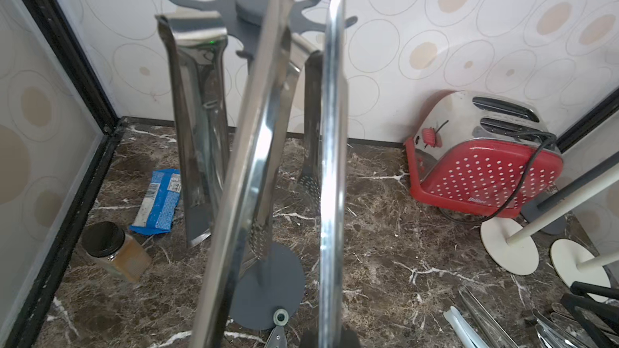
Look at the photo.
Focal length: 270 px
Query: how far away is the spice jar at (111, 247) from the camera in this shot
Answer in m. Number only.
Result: 0.345
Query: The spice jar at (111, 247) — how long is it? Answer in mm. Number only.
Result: 99
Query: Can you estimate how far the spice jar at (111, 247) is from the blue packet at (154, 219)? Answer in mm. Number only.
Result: 121
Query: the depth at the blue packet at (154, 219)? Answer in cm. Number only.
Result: 46.2
